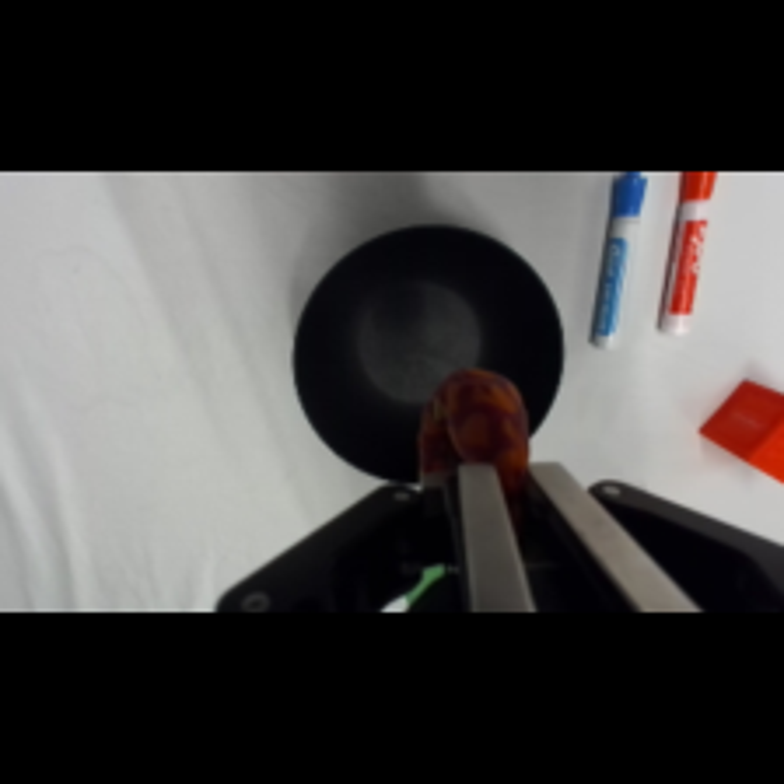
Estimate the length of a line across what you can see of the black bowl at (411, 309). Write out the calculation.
Physical size ≈ 16.9 cm
Edge pixels: (304, 398), (546, 298)
Apparent size = √((546 - 304)² + (398 - 298)²) = 262 px
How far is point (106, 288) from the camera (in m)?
0.309
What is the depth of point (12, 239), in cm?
29.7
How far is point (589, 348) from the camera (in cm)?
33.3
